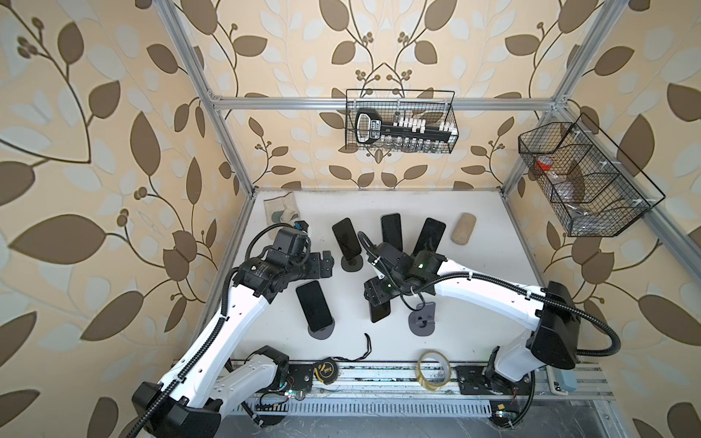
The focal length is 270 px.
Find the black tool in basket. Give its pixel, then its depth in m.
(369, 127), 0.856 m
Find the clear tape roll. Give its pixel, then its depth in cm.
(430, 387), 74.1 cm
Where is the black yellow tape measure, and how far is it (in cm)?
(327, 371), 74.4 cm
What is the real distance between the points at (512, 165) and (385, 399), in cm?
102.0
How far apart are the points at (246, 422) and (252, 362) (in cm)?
22.3
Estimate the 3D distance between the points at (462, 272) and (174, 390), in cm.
50.2
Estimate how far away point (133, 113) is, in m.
0.654
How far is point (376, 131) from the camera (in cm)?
86.5
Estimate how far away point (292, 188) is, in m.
1.244
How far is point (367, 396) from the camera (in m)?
0.731
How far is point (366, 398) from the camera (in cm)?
72.9
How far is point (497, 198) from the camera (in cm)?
121.1
